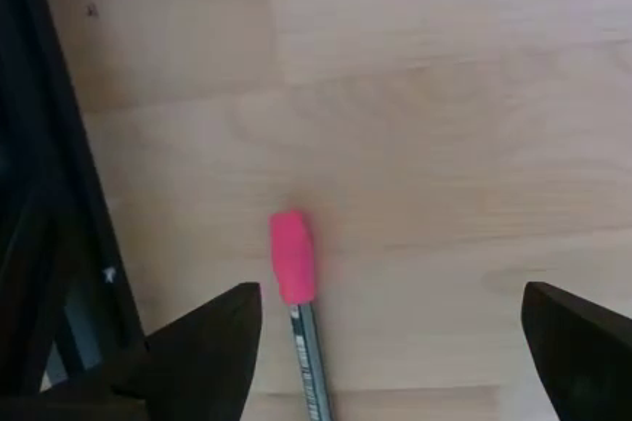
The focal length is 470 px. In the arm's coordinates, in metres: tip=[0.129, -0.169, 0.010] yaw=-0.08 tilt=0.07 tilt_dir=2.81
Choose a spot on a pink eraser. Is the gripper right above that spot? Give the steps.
Pink eraser: at (289, 235)
Where the gripper would land: (383, 262)
Gap right in the image ~ -0.026 m
Gap up in the image ~ 0.009 m
Image right, in the arm's axes = (cos(yaw), sin(yaw)) = (cos(-0.08), sin(-0.08)) = (0.997, -0.080)
Image up, in the arm's axes = (-sin(yaw), cos(yaw)) = (0.080, 0.997)
Move = gap right * image right + gap up * image up = -0.026 * (0.997, -0.080) + 0.009 * (0.080, 0.997) = (-0.025, 0.011) m
Target = tip + move = (0.129, -0.169) + (-0.025, 0.011) = (0.104, -0.158) m
Length of the move = sqrt((-0.025)**2 + 0.011**2) = 0.027 m
Lined up (within 0.02 m)? 0.027 >= 0.02, so no
